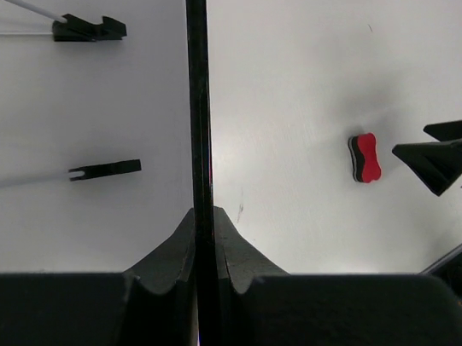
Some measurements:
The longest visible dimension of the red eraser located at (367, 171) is 0.07 m.
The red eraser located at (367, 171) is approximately 0.04 m in width.
